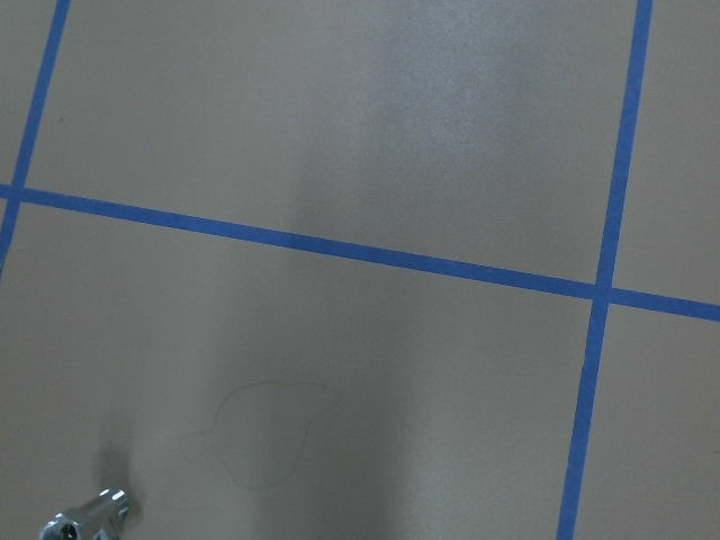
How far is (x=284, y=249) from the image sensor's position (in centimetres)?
34.8

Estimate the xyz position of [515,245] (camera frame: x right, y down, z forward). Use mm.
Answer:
(101, -14, 338)

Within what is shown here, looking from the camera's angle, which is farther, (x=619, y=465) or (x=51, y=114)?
(x=51, y=114)

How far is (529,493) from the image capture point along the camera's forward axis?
1.066ft

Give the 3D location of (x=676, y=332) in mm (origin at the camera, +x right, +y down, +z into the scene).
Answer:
(200, 41, 327)

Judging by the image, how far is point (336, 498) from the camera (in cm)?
33.3

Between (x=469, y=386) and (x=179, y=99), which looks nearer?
(x=469, y=386)

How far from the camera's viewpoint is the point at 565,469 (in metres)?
0.33

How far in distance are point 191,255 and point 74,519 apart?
16.8 cm

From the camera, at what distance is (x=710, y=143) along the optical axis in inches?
13.15

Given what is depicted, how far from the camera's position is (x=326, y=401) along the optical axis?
33.8 cm

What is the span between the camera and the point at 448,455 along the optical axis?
0.33m

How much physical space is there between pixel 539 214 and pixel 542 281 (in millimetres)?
44

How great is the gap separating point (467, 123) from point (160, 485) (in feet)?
1.03

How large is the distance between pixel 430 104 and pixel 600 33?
0.400ft

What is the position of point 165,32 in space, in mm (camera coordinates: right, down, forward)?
(-137, -167, 366)

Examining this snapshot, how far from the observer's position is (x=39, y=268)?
0.36 metres

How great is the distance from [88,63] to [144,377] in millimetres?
225

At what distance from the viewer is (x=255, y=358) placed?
343 millimetres

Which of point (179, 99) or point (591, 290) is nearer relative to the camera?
point (591, 290)

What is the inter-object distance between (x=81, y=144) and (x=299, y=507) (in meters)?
0.29
